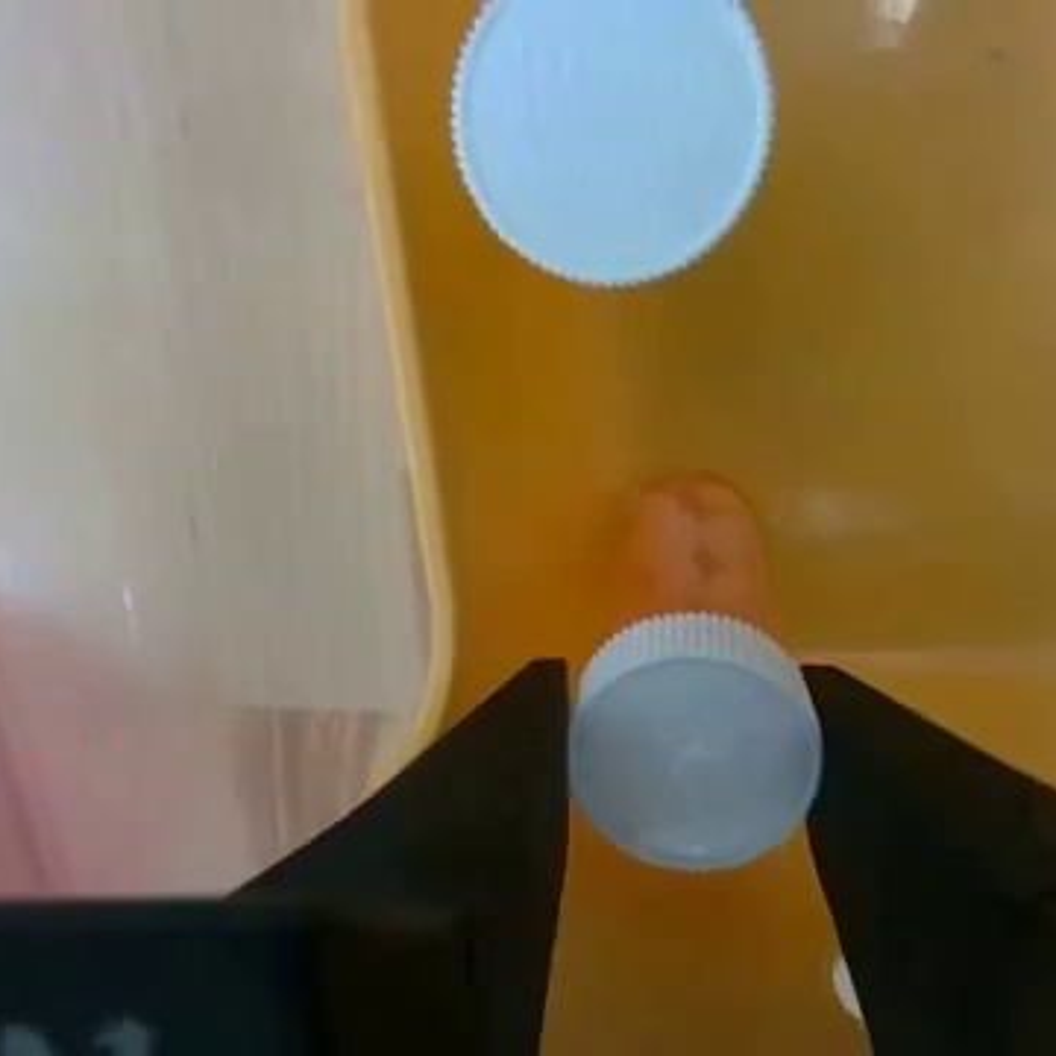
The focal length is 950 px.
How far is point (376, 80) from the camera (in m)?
0.138
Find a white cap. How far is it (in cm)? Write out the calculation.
Position in the image: (693, 734)
Opposite edges: (695, 614), (695, 869)
Size in the image = 869 − 614 = 255 px
Actual size ≈ 2.6 cm
Depth = focal length × actual size / size in the image = 950 × 2.6 / 255 = 9.7 cm
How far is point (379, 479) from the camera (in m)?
0.163
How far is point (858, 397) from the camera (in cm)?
14.2
